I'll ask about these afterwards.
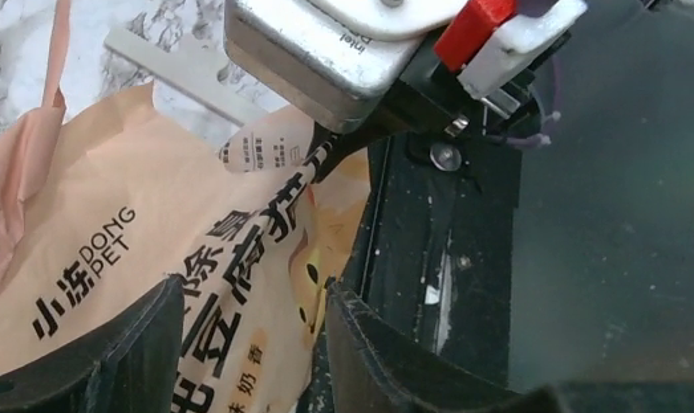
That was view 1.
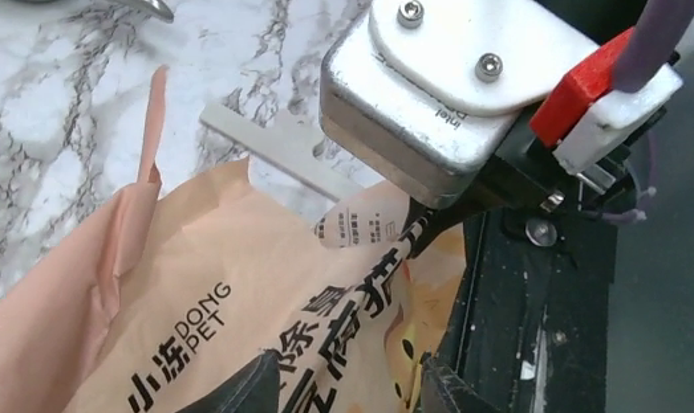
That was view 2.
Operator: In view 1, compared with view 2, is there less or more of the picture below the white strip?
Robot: More.
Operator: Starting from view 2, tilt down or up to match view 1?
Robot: Down.
